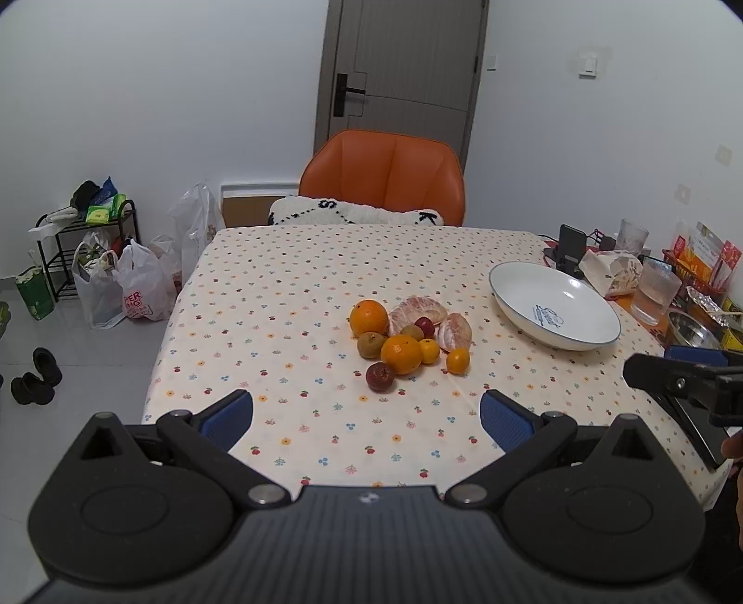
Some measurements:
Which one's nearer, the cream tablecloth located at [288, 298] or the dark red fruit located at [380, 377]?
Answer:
The dark red fruit, by the look of it.
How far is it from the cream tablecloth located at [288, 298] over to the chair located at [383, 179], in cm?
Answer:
I'd say 68.7 cm.
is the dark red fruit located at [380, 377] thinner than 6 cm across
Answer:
Yep
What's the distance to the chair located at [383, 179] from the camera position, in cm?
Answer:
I'd estimate 98.5 cm.
